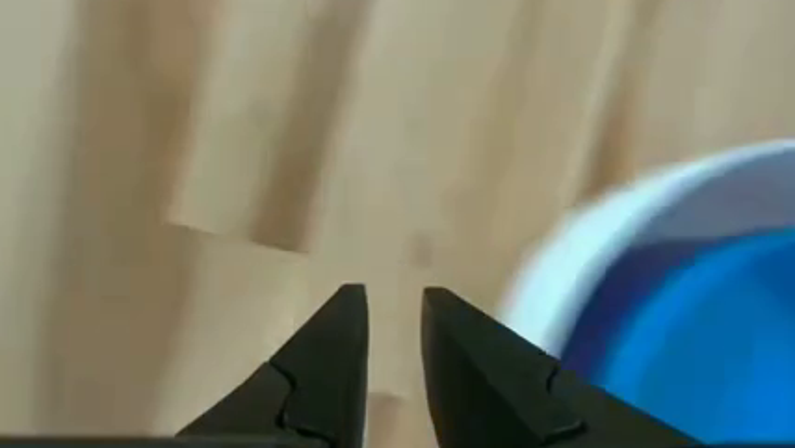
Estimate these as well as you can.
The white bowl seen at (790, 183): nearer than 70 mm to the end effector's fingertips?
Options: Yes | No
No

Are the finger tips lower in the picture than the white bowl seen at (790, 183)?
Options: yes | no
yes

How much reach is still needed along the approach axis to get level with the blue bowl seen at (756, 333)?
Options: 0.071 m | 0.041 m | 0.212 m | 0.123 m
0.071 m

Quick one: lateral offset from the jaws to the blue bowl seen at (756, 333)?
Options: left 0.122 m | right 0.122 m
right 0.122 m

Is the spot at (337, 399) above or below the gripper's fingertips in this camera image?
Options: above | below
below

